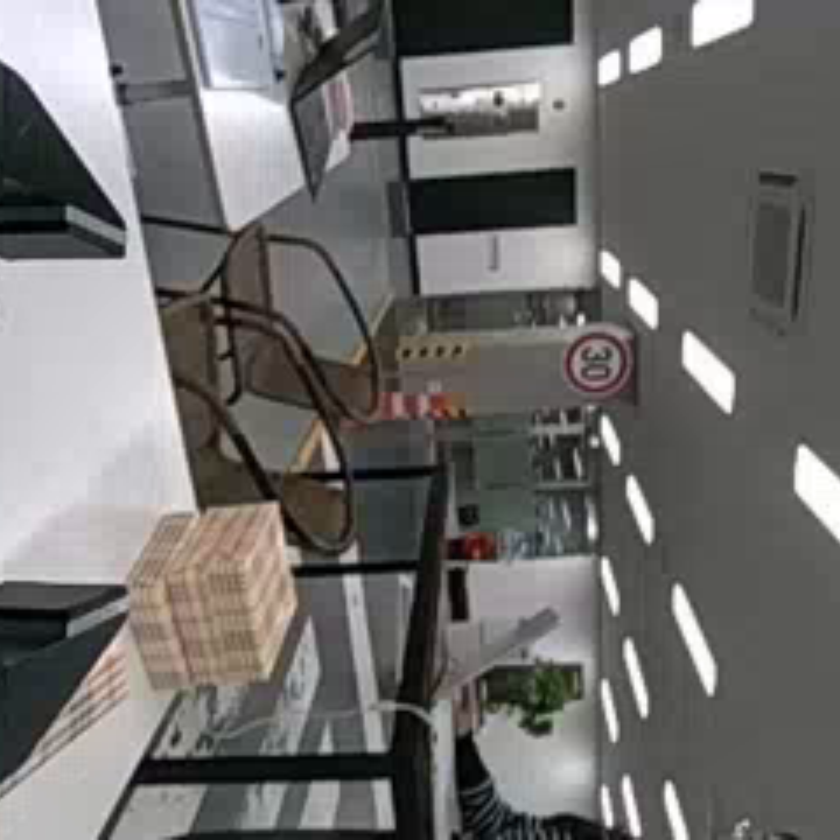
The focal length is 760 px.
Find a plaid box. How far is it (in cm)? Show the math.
Location: (229, 593)
Opposite edges: (203, 511), (218, 685)
Size in the image = sqrt((218 - 203)**2 + (685 - 511)**2) = 175 px
True size ~ 13.8 cm
Distance from the camera = focal length * true size / size in the image = 760 * 13.8 / 175 = 59.9 cm
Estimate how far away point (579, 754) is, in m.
9.223
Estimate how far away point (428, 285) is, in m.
8.043
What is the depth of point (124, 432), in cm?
57.3
